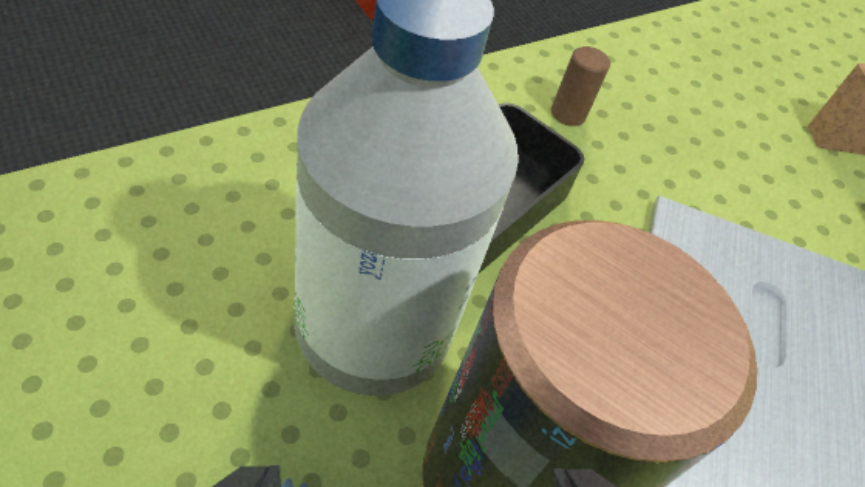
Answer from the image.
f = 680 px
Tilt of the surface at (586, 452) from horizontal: 90 degrees
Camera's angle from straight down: 38 degrees
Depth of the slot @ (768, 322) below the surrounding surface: 0.4 cm
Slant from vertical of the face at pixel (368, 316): 0 degrees
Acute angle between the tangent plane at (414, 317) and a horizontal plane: 90 degrees
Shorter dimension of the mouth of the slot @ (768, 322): 1.6 cm
